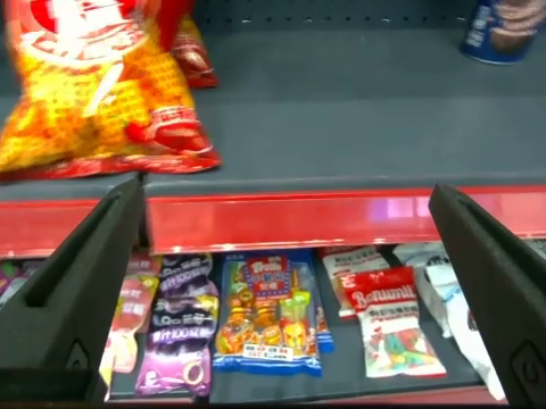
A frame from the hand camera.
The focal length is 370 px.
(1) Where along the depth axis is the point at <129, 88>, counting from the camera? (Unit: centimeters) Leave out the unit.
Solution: 23.2
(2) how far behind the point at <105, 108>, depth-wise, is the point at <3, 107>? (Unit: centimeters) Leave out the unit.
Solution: 9.7
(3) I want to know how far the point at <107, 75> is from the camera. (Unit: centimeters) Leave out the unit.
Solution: 22.8
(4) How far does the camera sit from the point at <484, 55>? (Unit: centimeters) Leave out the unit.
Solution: 40.8
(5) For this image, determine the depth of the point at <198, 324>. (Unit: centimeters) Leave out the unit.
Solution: 58.2
